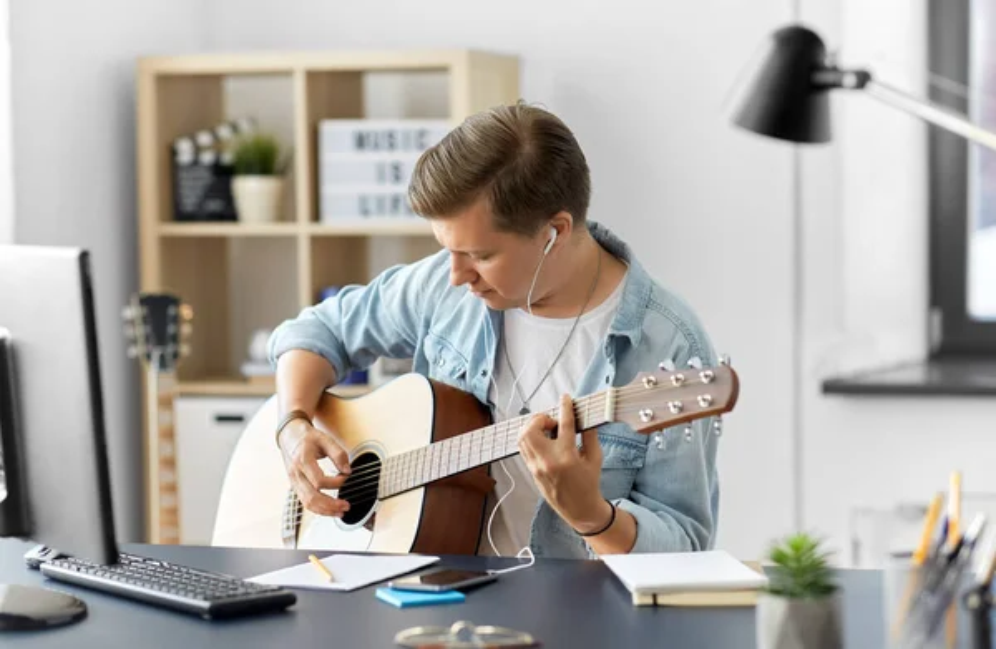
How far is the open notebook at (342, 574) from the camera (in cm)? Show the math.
Edge pixels: (247, 579), (439, 559)
Physical span parallel to the image plane ~ 21.9 cm
Span in the image = sqrt((439 - 247)**2 + (579 - 559)**2) = 193 px
Focal length ~ 2200 px
Distance = focal length * physical span / span in the image = 2200 * 21.9 / 193 = 249.6 cm
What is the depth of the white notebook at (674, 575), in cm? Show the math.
Edge pixels: (618, 579), (763, 574)
Physical span parallel to the image plane ~ 15.7 cm
Span in the image = sqrt((763 - 618)**2 + (579 - 574)**2) = 145 px
Distance = focal length * physical span / span in the image = 2200 * 15.7 / 145 = 238.2 cm
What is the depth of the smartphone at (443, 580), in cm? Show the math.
Edge pixels: (388, 584), (497, 575)
Physical span parallel to the image plane ~ 12.0 cm
Span in the image = sqrt((497 - 388)**2 + (584 - 575)**2) = 109 px
Distance = focal length * physical span / span in the image = 2200 * 12.0 / 109 = 242.2 cm
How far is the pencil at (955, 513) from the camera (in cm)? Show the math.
Edge pixels: (955, 470), (953, 545)
Physical span parallel to the image plane ~ 6.8 cm
Span in the image = sqrt((955 - 953)**2 + (545 - 470)**2) = 75 px
Distance = focal length * physical span / span in the image = 2200 * 6.8 / 75 = 199.5 cm
